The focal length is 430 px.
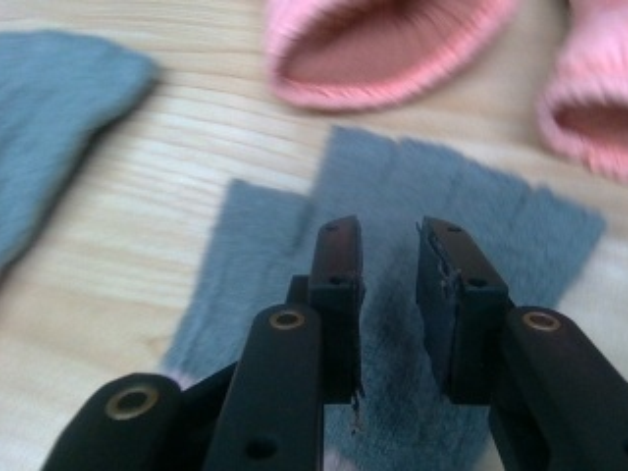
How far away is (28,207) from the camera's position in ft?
0.536

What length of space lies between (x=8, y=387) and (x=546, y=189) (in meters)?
0.191

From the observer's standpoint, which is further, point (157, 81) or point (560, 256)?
point (157, 81)

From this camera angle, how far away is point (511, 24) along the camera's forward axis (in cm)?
17.3

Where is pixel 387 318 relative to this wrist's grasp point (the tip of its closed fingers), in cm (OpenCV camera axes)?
(0.3, 1.7, 0.5)

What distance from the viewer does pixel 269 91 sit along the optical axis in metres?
0.180

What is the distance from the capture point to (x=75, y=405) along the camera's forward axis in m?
0.140

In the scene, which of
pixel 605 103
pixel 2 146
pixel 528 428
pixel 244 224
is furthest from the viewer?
pixel 2 146

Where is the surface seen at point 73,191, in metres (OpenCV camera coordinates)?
(-0.094, -0.017, 0.175)

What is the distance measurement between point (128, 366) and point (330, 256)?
0.302 feet

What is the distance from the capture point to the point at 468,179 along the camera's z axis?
5.72 inches

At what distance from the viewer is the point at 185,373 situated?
5.33 inches

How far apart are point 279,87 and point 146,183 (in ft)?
0.213

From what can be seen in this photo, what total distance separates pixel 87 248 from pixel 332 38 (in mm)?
117

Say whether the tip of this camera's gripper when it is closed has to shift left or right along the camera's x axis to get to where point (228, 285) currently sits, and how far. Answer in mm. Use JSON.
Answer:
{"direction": "left", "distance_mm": 46}

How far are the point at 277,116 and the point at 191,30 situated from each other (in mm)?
70

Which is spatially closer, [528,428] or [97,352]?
[528,428]

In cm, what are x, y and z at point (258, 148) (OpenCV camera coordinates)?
(-2.1, -3.4, 16.9)

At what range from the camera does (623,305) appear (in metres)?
0.123

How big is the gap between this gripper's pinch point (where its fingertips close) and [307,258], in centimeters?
3.0

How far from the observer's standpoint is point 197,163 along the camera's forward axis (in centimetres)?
17.1

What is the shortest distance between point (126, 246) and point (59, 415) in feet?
0.190

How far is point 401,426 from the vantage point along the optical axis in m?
0.108

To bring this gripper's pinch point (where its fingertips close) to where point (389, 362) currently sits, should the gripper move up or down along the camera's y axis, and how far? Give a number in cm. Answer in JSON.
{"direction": "down", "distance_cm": 2.6}

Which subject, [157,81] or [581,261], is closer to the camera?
[581,261]

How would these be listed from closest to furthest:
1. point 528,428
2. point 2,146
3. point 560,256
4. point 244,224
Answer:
point 528,428 < point 560,256 < point 244,224 < point 2,146

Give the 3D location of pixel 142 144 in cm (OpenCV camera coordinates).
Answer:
(-7.0, -3.7, 17.9)
